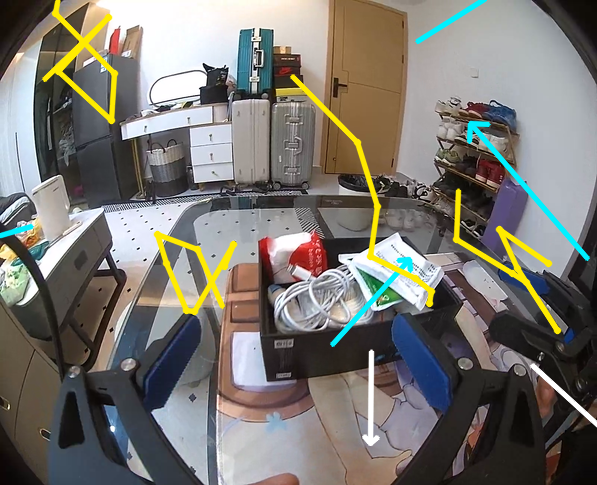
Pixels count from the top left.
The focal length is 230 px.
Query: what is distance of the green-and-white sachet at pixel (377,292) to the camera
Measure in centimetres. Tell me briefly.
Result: The green-and-white sachet at pixel (377,292) sits about 18.6 cm away.
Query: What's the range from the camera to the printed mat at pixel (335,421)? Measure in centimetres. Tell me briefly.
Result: Looks like 14.4 cm.
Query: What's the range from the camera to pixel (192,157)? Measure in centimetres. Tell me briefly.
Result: It's 160.6 cm away.
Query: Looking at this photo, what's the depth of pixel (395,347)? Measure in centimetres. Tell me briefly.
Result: 17.1 cm, roughly.
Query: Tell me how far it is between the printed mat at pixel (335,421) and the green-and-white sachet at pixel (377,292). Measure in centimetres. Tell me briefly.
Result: Best guess: 11.6 cm.
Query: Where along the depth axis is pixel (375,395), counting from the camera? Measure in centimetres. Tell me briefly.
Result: Approximately 16.3 cm.
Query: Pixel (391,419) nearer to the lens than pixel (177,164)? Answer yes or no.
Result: Yes
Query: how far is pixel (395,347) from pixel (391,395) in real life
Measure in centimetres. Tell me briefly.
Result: Around 4.7 cm, point to point.
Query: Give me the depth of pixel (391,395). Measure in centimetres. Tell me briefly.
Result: Looks like 16.1 cm.
